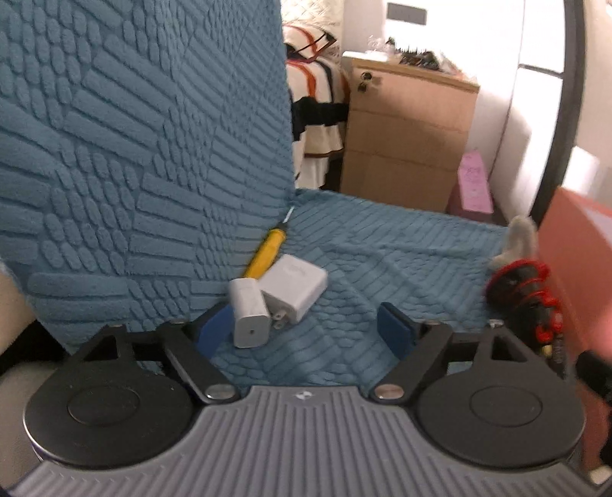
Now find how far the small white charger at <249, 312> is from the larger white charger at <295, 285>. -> ~5.4 centimetres
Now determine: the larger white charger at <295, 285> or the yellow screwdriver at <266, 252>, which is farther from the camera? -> the yellow screwdriver
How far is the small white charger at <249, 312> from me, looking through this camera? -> ~20.7 centimetres
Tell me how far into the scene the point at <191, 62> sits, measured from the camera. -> ~16.1 centimetres
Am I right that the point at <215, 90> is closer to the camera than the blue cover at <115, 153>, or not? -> no
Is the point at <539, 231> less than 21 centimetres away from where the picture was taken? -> no
